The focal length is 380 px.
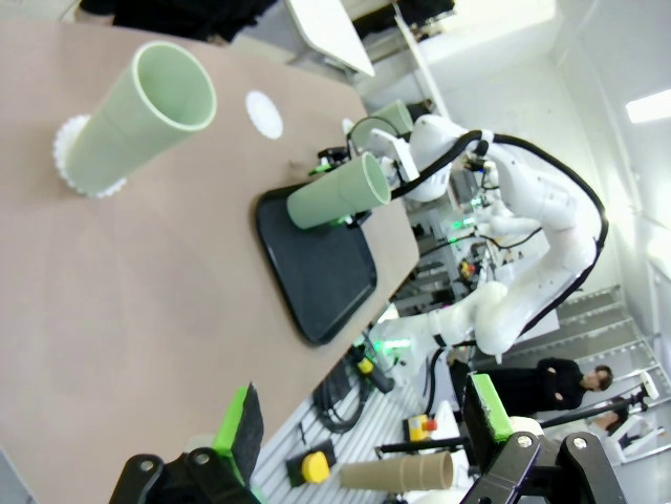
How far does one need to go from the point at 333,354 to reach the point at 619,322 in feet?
15.343

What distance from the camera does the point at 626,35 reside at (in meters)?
2.175

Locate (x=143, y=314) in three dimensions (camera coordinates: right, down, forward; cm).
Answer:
(-20.0, 5.9, 36.2)

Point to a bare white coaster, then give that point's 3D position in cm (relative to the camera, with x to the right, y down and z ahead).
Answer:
(264, 114), at (-12.9, -26.2, 66.4)

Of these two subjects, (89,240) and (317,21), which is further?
(317,21)

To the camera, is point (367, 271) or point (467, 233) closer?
point (367, 271)

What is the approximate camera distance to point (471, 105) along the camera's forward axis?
14.657ft

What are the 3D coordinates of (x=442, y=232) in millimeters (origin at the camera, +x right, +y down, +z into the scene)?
(721, -167, 2480)

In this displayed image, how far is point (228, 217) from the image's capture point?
51.5 cm

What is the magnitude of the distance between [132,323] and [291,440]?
0.473 m

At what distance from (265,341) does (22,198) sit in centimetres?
35.6

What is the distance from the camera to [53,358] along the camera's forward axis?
26.3 cm

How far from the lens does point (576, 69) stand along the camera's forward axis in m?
3.446

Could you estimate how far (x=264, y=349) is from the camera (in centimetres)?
50.5

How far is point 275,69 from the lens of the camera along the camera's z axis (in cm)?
74.6

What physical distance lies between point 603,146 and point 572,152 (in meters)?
0.544

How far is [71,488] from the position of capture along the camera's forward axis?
23.0 centimetres

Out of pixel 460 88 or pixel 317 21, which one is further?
pixel 460 88
